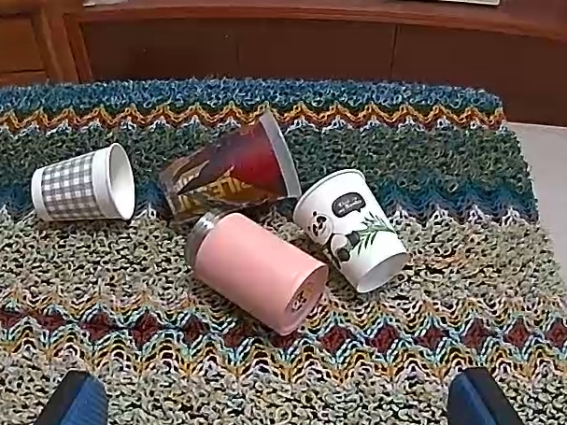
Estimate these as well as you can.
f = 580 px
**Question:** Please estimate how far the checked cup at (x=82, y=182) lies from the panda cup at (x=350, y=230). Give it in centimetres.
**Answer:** I get 23.8 cm.

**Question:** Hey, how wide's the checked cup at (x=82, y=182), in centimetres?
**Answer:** I'd put it at 6.0 cm.

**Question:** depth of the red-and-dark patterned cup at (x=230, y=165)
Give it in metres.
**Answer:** Maybe 0.493 m.

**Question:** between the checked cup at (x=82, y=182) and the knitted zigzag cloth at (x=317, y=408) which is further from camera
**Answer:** It would be the checked cup.

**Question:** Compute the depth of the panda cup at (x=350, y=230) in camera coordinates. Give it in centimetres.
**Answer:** About 45.6 cm from the camera.

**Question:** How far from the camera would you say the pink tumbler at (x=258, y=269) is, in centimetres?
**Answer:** Roughly 43.3 cm.

